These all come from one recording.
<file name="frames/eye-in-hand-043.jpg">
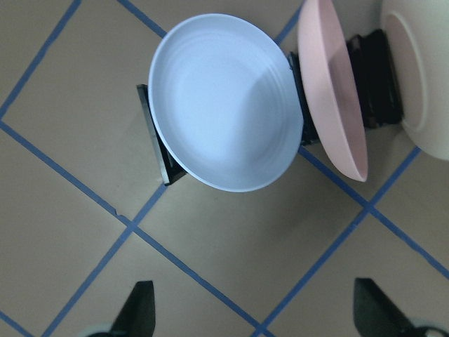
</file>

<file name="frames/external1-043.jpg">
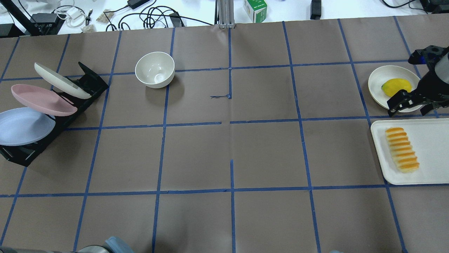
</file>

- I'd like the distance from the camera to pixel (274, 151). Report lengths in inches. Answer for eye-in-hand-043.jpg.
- 15.6 inches
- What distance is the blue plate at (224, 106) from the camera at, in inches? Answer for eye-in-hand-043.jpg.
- 15.6 inches
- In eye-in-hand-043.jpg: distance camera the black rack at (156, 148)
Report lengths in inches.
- 14.8 inches
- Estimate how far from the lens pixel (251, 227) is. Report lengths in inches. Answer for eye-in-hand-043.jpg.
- 18.5 inches
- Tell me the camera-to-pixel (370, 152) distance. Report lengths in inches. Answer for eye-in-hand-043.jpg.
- 17.8 inches
